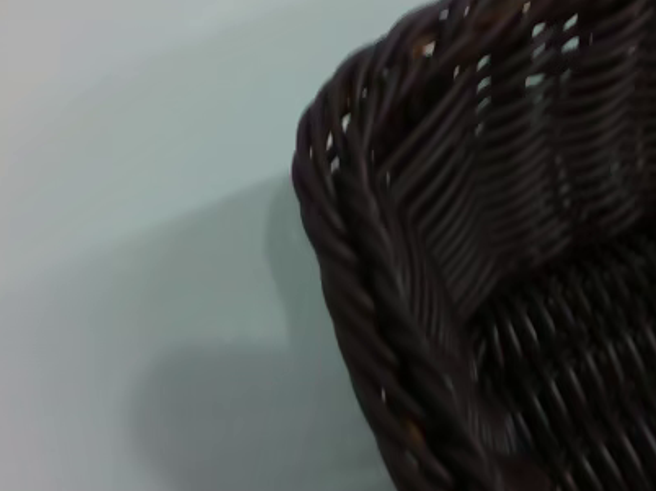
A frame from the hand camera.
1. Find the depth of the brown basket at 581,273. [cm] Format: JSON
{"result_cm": 40.4}
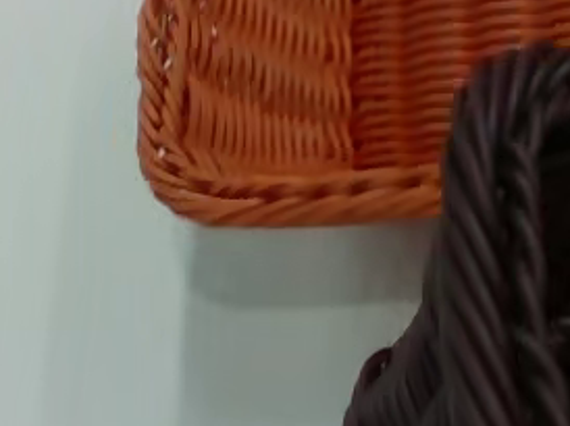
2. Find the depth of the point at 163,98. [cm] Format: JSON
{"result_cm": 36.5}
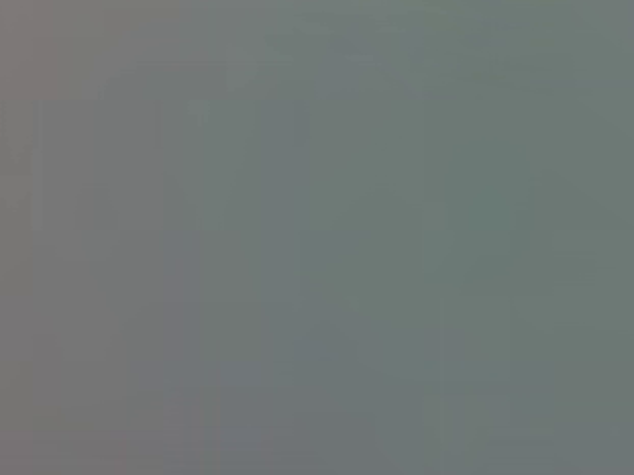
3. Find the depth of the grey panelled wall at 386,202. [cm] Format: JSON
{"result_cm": 46.5}
